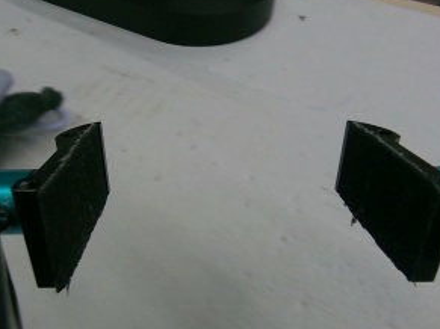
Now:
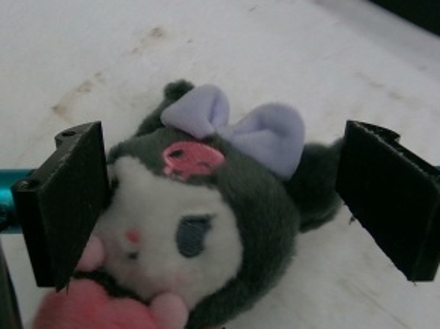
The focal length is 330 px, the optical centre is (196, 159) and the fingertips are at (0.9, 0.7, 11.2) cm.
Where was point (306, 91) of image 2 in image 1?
[67, 79]
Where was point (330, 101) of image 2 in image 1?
[80, 82]
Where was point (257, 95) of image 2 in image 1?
[33, 84]
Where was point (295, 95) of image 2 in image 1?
[58, 82]
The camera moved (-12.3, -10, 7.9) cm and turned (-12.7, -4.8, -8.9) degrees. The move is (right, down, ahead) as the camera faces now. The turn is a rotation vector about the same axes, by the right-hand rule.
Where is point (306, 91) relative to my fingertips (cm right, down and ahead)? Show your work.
Match in image 1: (67, 79)
Lens distortion: small
Corrected for the turn = (67, 79) rotated by (12.7, 4.8, 8.9) degrees = (108, -19)
Shift in x = 108 - 306 = -198 px
Pixels from centre = 108 - 196 = -88 px
Depth = (focal length * move right - pixels from centre * move ahead) / shift = (330 * (-12.3) - (-88) * 7.9) / (-198) = (-4059 - (-695.2)) / (-198) = -3363.8 / (-198) = 17.0 cm
Right of the camera = (x - centre x) * depth / focal length = (306 - 196) * 17.0 / 330 = 5.7 cm
Down from the camera = (y - centre y) * depth / focal length = (91 - 159) * 17.0 / 330 = -3.5 cm
Offset = (right, down, depth) - fingertips = (5.7, -3.5, 17.0) - (0.9, 0.7, 11.2) = (4.8, -4.2, 5.8) cm
Would the fingertips close on that exact spot? no
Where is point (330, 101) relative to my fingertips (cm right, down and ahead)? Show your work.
Match in image 1: (80, 82)
Lens distortion: small
Corrected for the turn = (80, 82) rotated by (12.7, 4.8, 8.9) degrees = (122, -14)
Shift in x = 122 - 330 = -208 px
Pixels from centre = 122 - 196 = -74 px
Depth = (focal length * move right - pixels from centre * move ahead) / shift = (330 * (-12.3) - (-74) * 7.9) / (-208) = (-4059 - (-584.6)) / (-208) = -3474.4 / (-208) = 16.7 cm
Right of the camera = (x - centre x) * depth / focal length = (330 - 196) * 16.7 / 330 = 6.8 cm
Down from the camera = (y - centre y) * depth / focal length = (101 - 159) * 16.7 / 330 = -2.9 cm
Offset = (right, down, depth) - fingertips = (6.8, -2.9, 16.7) - (0.9, 0.7, 11.2) = (5.9, -3.6, 5.5) cm
Would the fingertips close on that exact spot? no
